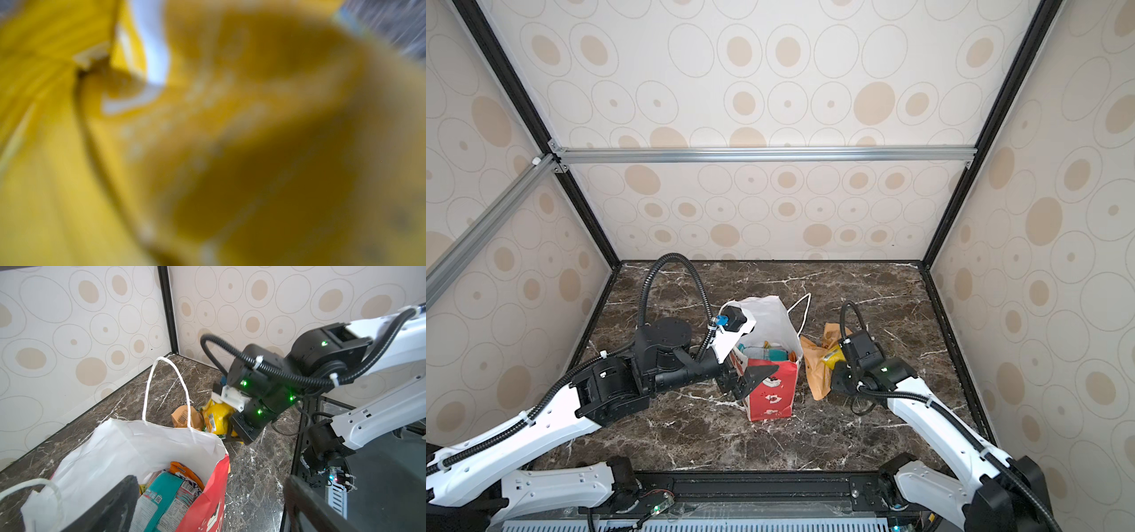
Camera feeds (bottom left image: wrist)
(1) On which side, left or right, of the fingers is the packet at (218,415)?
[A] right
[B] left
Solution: [A] right
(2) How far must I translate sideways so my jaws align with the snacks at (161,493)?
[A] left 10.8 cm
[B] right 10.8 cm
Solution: [A] left 10.8 cm
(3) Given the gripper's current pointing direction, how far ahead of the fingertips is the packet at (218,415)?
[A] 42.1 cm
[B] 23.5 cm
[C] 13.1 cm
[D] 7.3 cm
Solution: [B] 23.5 cm
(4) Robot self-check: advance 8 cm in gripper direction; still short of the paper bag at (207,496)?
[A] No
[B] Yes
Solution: [A] No
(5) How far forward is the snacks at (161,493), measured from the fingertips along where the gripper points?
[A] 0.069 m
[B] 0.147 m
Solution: [B] 0.147 m
